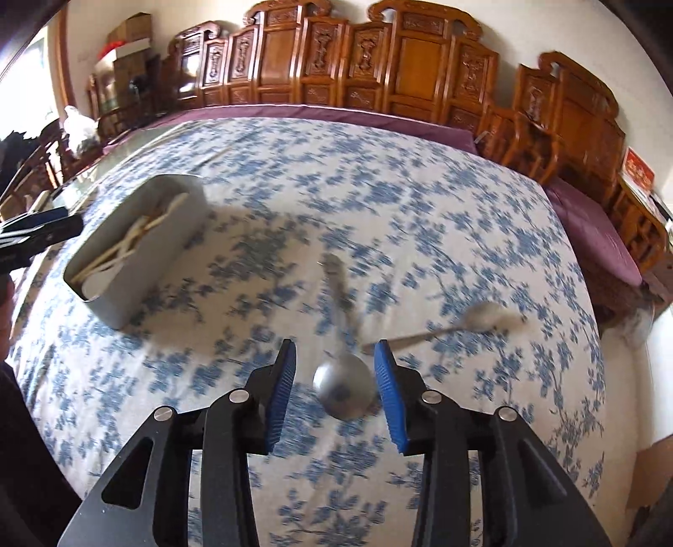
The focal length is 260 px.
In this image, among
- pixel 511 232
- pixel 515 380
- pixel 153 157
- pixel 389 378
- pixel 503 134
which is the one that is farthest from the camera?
pixel 503 134

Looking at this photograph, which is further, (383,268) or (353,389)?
(383,268)

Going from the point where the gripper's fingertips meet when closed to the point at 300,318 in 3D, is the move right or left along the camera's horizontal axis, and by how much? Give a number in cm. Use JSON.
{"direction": "left", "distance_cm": 3.1}

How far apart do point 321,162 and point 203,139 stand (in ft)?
1.144

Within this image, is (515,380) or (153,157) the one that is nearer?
(515,380)

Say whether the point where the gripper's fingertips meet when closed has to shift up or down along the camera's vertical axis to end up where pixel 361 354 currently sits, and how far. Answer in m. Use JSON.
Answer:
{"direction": "down", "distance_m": 0.021}

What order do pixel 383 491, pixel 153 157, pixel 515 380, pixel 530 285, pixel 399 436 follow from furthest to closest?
pixel 153 157 > pixel 530 285 > pixel 515 380 > pixel 383 491 > pixel 399 436

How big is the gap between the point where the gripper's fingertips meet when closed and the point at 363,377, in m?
0.071

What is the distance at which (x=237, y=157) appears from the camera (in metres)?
0.419

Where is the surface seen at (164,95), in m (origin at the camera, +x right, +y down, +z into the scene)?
(-1.227, -1.360, 1.179)

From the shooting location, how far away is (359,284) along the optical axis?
0.248 meters

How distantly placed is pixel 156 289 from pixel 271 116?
38.31 inches

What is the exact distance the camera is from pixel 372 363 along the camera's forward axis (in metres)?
0.200

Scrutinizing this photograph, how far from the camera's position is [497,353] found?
0.668 feet

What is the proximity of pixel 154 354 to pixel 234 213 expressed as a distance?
0.661 ft

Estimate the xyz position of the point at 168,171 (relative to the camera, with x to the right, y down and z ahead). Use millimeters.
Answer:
(-335, -226, 405)

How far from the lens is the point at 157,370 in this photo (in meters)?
0.182

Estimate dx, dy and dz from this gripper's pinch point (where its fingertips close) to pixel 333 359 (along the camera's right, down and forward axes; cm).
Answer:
(-0.2, 2.4, 7.0)

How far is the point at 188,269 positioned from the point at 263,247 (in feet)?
0.294

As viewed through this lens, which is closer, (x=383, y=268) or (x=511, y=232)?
(x=383, y=268)

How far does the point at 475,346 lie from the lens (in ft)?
0.685

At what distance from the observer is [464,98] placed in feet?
2.652

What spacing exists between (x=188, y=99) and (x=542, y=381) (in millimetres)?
2025

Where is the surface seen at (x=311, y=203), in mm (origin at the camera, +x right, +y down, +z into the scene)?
(-30, -105, 325)

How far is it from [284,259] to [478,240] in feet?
0.797

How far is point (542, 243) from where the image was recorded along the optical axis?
12.11 inches

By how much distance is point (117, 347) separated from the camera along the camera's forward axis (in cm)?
18.9
